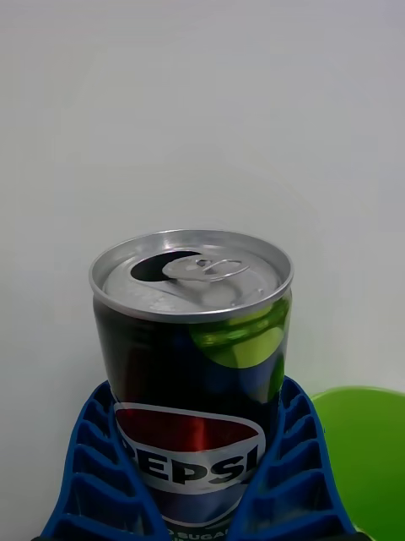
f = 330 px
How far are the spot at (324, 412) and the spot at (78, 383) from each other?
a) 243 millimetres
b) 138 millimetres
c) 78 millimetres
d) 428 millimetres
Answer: a) 243 millimetres
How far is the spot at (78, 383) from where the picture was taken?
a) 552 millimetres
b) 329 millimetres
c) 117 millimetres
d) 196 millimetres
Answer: d) 196 millimetres
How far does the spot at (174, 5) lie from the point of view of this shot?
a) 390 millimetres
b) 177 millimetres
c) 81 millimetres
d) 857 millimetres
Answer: b) 177 millimetres
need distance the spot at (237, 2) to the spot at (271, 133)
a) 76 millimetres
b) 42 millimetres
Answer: a) 76 millimetres
